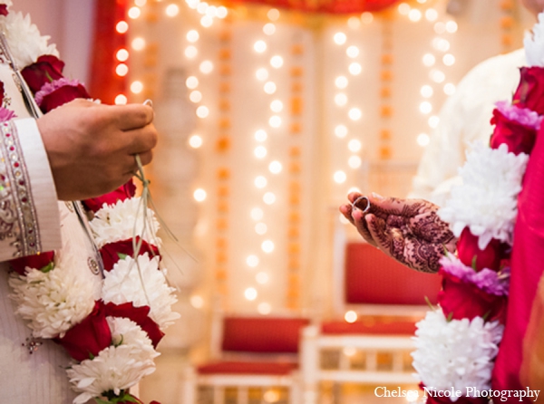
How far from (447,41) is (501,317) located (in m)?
3.72

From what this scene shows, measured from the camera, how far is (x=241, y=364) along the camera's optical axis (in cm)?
297

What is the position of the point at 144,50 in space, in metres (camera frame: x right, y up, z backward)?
(-0.92, 1.10, -4.06)

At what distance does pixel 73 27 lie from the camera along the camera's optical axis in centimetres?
253

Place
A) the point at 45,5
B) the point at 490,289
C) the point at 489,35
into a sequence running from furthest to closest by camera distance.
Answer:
the point at 489,35
the point at 45,5
the point at 490,289

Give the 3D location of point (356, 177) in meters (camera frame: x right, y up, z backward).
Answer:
(0.62, 0.18, -4.09)

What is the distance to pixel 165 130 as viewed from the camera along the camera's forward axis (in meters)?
3.52

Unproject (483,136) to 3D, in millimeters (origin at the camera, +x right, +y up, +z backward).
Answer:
(571, 177, -1512)

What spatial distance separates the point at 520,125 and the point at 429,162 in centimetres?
103

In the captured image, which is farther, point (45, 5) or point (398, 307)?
point (398, 307)

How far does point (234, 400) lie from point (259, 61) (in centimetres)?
243

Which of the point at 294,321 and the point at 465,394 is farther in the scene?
the point at 294,321

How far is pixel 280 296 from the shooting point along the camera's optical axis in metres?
4.13

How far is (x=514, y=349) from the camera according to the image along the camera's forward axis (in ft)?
2.06

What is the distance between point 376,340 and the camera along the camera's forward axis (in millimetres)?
2744

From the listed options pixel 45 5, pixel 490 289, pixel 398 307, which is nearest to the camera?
pixel 490 289

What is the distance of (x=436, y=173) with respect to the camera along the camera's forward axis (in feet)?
5.50

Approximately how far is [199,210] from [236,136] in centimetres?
87

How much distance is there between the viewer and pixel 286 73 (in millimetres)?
4199

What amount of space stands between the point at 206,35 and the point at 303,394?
2664 mm

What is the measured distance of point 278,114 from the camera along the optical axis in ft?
13.8

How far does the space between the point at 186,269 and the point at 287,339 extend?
75 cm

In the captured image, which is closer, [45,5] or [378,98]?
[45,5]
